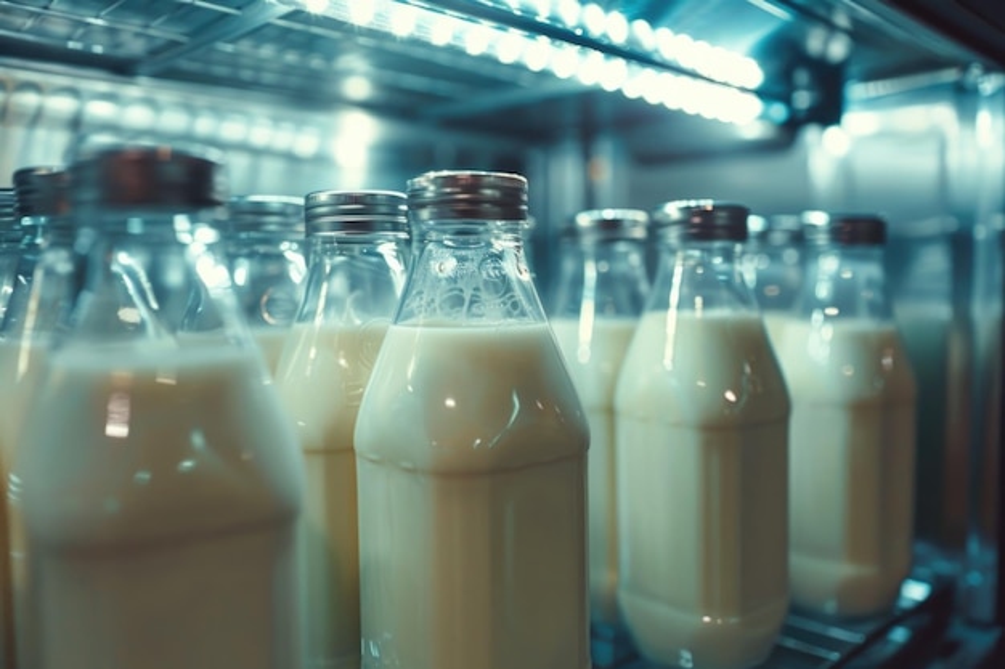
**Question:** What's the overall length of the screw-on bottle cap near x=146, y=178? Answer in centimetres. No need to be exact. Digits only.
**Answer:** 5

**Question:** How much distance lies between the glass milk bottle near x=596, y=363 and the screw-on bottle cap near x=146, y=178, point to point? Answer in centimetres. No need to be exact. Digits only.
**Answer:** 25

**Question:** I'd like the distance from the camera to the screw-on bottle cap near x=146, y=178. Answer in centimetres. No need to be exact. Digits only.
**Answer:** 38

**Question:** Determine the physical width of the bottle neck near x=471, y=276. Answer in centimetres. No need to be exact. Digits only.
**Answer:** 5

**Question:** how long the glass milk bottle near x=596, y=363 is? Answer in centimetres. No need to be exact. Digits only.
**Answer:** 21

